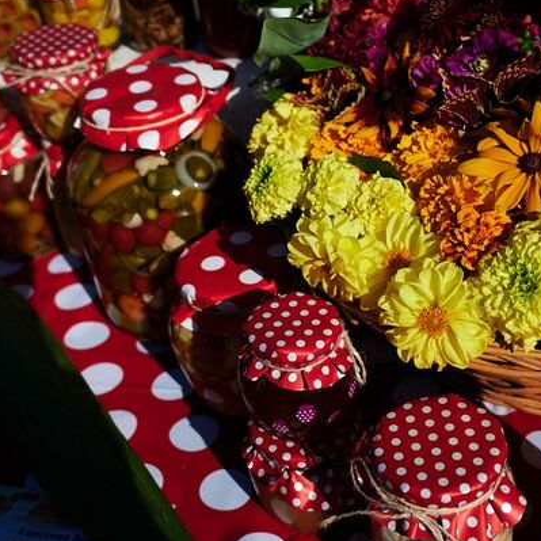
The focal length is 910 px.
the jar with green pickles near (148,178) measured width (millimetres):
123
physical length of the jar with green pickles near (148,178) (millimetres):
235
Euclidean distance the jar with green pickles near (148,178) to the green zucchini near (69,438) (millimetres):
215
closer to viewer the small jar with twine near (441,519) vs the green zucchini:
small jar with twine
